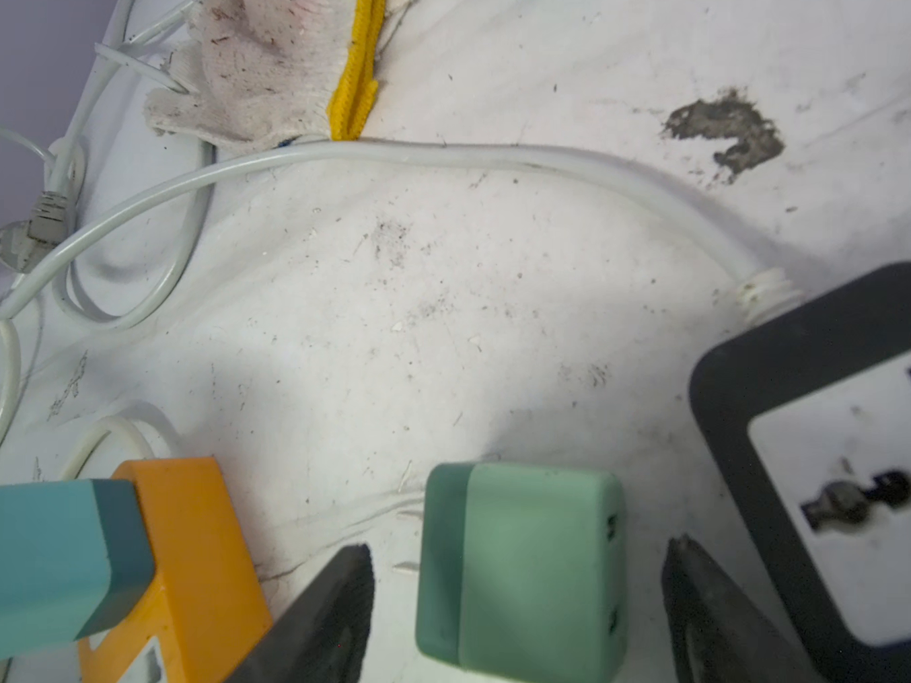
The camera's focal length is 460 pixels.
Suppose the image is a map with north at the top. Is the black power strip at (854, 314) north of the green plug at (525, 572)? Answer in JSON.
=> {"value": "yes"}
Along the camera's left-right direction, which way would the green plug at (525, 572) have to move to get farther from the black power strip at (854, 314): right or left? Answer in JSON.
=> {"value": "left"}
Which direction, right or left, would the orange power strip at (203, 545) need to go to end up on the other side of the black power strip at (854, 314) as seen by the camera? Answer in JSON.
=> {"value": "right"}
Would tapping the orange power strip at (203, 545) from the left move it closer to the middle of the image? Answer in JSON.
=> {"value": "yes"}
Which side of the teal plug at (21, 565), left or right from the camera's view, can a gripper come in from sideways with no risk of bumping the green plug at (525, 572)? Answer in JSON.
=> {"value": "left"}
